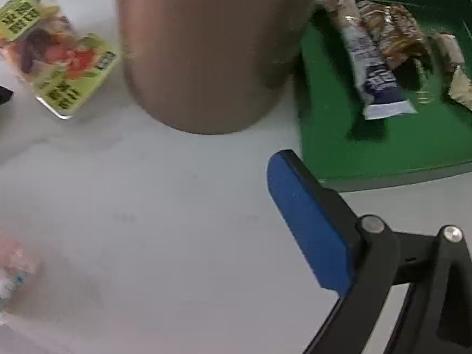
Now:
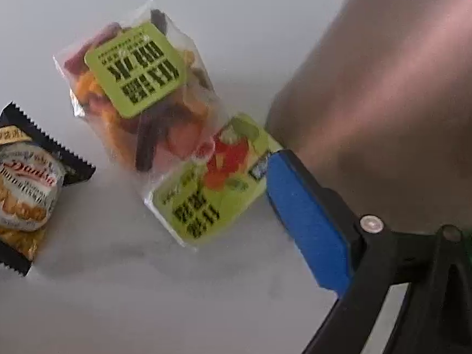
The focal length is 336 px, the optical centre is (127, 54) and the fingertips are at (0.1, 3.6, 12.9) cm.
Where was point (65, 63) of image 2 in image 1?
out of view
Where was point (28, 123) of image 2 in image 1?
out of view
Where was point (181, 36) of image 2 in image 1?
out of view
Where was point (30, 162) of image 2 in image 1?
out of view
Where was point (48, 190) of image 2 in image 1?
out of view
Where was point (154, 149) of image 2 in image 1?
[32, 60]
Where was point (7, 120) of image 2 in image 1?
out of view
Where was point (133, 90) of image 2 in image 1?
[15, 27]
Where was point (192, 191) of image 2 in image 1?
[59, 81]
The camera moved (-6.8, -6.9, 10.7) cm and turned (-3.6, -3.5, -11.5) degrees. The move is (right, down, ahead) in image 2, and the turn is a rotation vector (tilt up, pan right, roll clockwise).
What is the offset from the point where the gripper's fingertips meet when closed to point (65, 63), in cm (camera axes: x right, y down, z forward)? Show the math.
Match in image 1: out of view, so can't triangulate
Depth by eye ≈ 16.3 cm
Right of the camera = (x − centre x) × depth / focal length = (65 − 127) × 16.3 / 336 = -3.0 cm
Down from the camera = (y − centre y) × depth / focal length = (63 − 54) × 16.3 / 336 = 0.4 cm
Offset = (right, down, depth) − fingertips = (-3.0, 0.4, 16.3) − (0.1, 3.6, 12.9) = (-3.1, -3.2, 3.4) cm
Between the fingers? no
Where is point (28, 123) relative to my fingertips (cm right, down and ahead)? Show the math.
Match in image 1: out of view, so can't triangulate
Depth by eye ≈ 17.8 cm
Right of the camera ≈ -5.5 cm
Down from the camera ≈ 3.8 cm
Offset = (right, down, depth) − fingertips = (-5.5, 3.8, 17.8) − (0.1, 3.6, 12.9) = (-5.6, 0.2, 4.9) cm
Between the fingers? no
